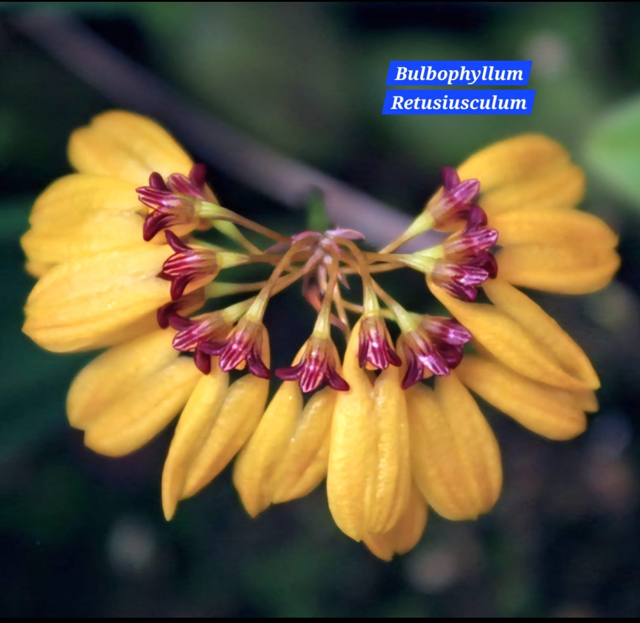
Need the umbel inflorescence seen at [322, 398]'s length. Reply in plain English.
Maybe 4 centimeters.
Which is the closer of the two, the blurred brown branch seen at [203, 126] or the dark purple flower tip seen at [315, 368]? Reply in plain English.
The dark purple flower tip sits closer.
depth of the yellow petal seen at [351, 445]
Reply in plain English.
The depth is 8 centimeters.
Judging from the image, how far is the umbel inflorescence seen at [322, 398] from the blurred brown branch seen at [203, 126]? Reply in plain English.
Best guess: 4 centimeters.
